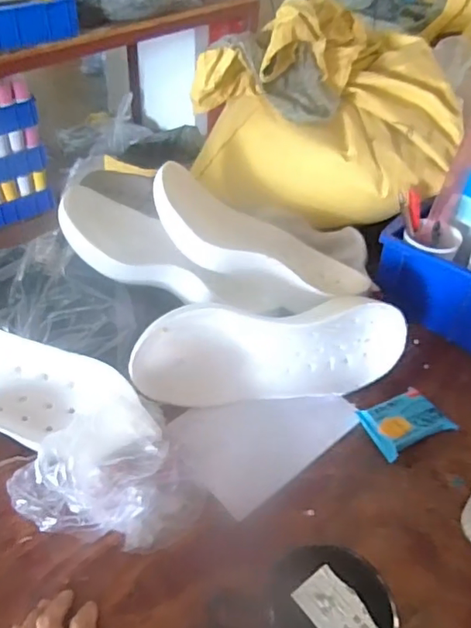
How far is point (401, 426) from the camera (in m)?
0.559
